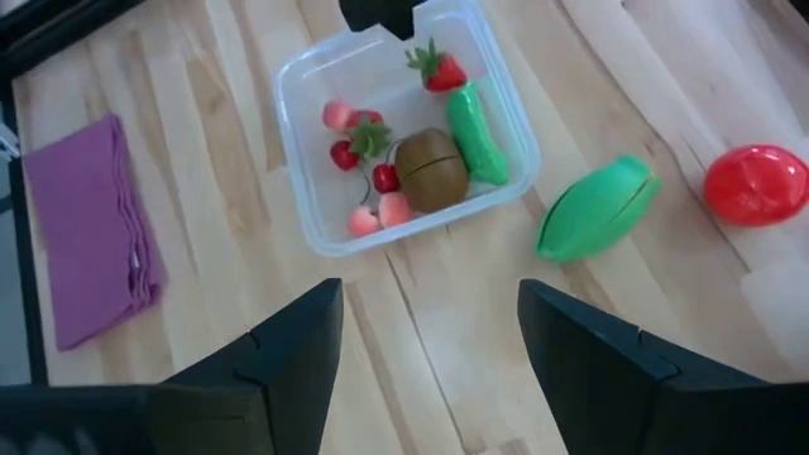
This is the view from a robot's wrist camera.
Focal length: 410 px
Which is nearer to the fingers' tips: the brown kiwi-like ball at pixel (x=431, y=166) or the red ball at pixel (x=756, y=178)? Should be the brown kiwi-like ball.
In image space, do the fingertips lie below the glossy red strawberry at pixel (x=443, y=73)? Yes.
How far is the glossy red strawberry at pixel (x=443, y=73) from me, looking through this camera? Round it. 0.34 meters.
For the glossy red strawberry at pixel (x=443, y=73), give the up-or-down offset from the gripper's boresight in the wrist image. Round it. Jog 0.05 meters up.
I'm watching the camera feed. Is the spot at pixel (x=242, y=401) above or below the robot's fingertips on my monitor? The spot at pixel (x=242, y=401) appears below the robot's fingertips in the picture.
